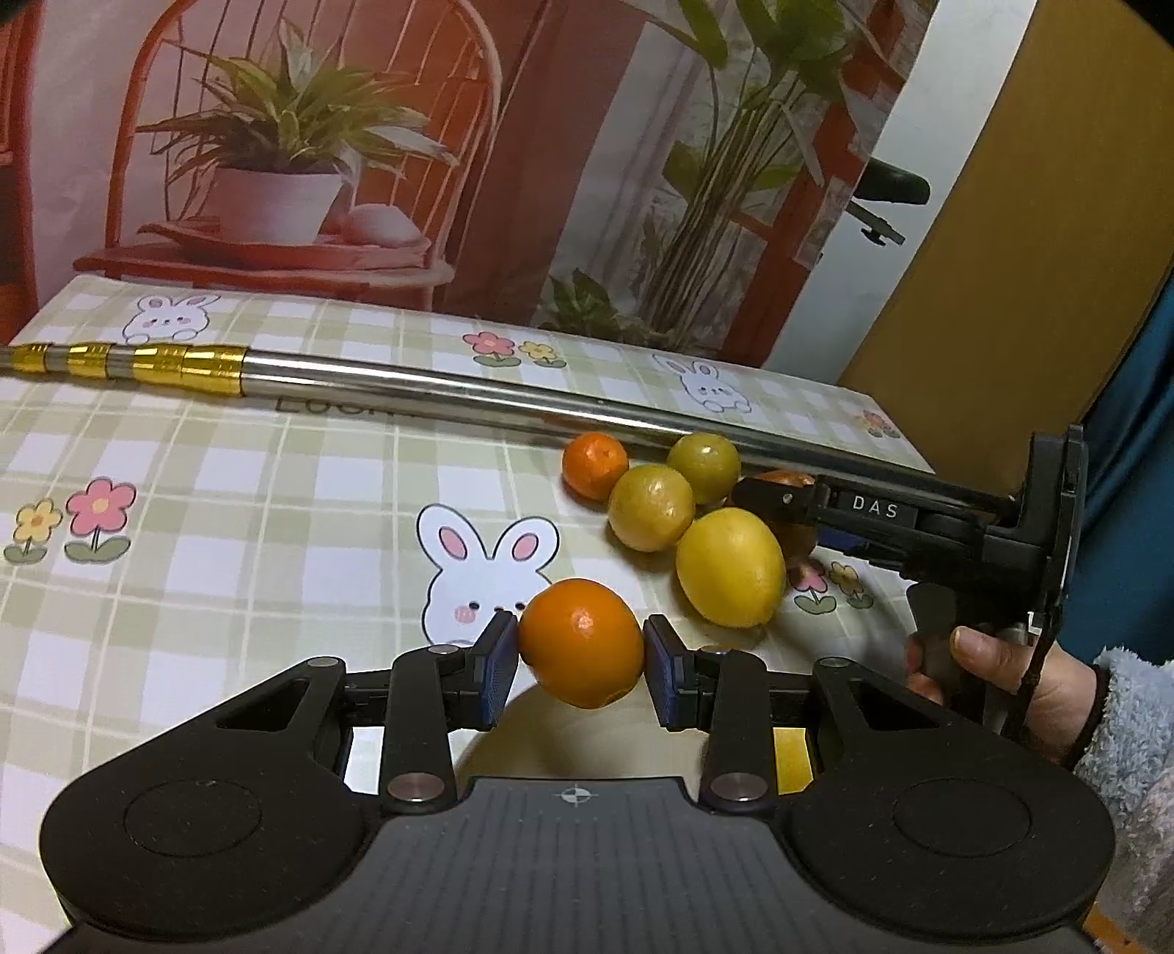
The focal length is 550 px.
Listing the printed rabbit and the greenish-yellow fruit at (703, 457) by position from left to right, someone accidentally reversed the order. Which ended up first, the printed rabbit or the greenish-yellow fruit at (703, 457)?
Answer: The greenish-yellow fruit
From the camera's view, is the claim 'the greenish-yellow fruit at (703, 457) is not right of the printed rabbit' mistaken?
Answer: Yes
